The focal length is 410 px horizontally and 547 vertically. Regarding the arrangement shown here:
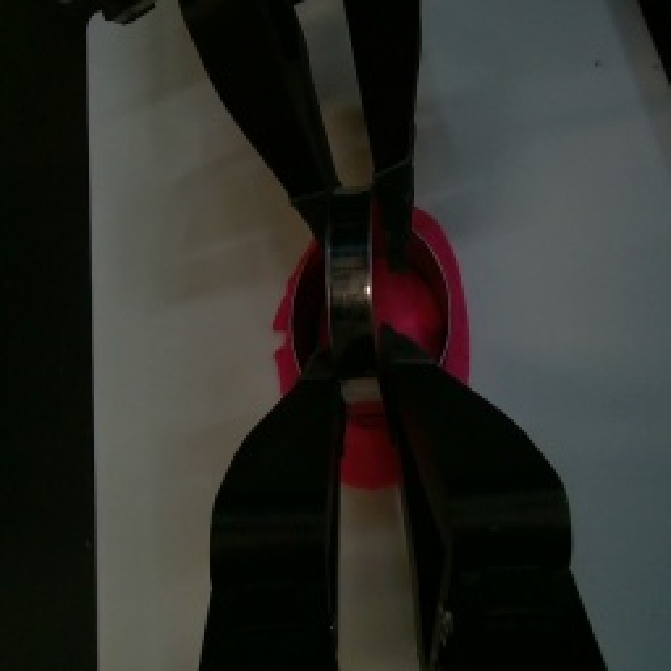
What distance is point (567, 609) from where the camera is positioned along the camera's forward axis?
6.6 centimetres

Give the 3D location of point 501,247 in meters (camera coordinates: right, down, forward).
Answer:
(0.064, -0.025, 0.154)

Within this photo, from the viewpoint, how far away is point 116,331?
0.599ft

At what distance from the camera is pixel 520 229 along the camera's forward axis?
15.3cm

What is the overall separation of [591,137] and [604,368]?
0.065 m

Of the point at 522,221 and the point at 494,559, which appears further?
the point at 522,221

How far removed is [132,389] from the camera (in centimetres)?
17.8

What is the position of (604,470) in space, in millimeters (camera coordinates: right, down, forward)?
(94, 35, 141)

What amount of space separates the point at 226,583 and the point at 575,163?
159mm

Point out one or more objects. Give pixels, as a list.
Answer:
- cutter [357,276]

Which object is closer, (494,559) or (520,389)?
(494,559)

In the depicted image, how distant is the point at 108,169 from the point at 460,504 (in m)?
0.195

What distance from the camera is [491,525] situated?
0.070 meters

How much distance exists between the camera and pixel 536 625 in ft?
0.211

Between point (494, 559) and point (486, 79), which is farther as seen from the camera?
point (486, 79)

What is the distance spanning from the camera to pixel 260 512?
72 mm

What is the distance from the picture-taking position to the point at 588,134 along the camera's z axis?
0.501 ft

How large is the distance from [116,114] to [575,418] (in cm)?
22.1
